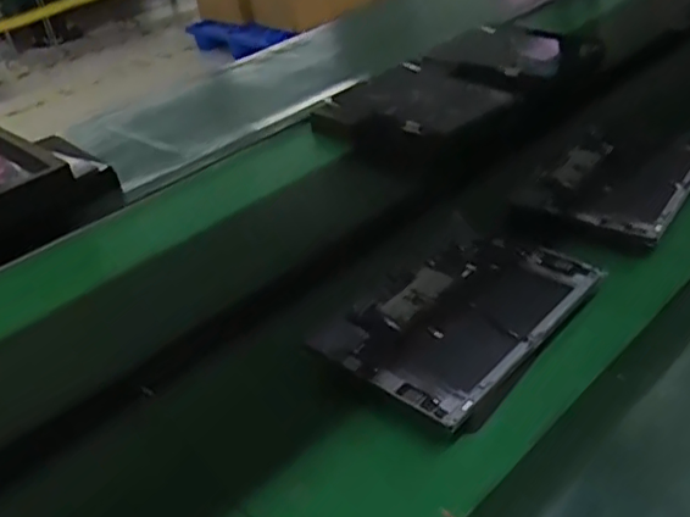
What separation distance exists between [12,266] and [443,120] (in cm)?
62.5

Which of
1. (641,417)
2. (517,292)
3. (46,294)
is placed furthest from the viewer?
(46,294)

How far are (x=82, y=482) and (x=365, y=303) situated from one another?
1.035 ft

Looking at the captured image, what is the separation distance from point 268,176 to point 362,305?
451 millimetres

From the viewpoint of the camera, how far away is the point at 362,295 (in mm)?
731

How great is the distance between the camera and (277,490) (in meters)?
0.646

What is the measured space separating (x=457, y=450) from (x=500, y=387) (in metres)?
0.064

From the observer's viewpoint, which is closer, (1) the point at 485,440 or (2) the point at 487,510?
(2) the point at 487,510

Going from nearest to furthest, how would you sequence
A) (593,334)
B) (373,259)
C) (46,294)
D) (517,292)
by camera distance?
(593,334) < (517,292) < (373,259) < (46,294)

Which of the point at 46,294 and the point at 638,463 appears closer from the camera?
the point at 638,463

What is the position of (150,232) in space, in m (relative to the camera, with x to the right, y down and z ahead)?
(-0.266, -0.036, 0.990)

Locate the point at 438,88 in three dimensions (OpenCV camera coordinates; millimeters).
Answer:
(156, -285, 1210)

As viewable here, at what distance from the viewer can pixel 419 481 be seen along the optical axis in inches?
23.90

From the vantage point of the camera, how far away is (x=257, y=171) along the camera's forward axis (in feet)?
3.643

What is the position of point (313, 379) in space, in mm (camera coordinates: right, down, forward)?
(-28, 108, 641)

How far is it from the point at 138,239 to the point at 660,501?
718 mm

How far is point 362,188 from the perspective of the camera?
87.6 centimetres

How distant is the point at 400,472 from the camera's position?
2.007 ft

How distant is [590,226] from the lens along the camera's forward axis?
79.2 cm

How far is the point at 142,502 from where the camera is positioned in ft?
2.180

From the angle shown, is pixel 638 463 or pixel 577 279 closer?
pixel 638 463

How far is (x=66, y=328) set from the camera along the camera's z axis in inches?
28.28

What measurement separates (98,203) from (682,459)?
85.5cm
